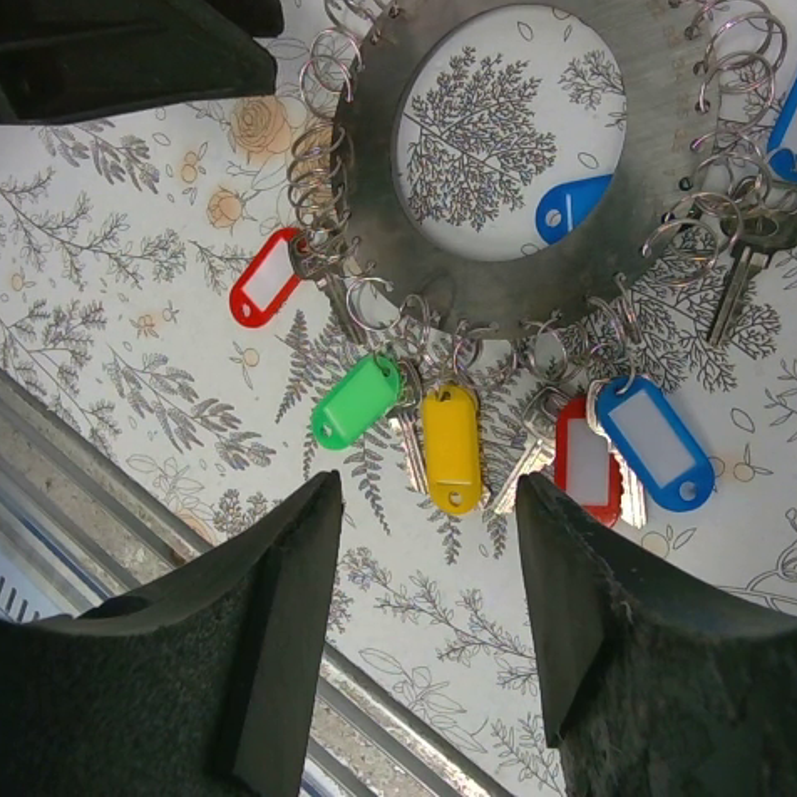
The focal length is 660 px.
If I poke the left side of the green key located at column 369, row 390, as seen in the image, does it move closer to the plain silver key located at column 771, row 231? Yes.
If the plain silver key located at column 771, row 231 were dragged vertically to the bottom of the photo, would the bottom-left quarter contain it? No.
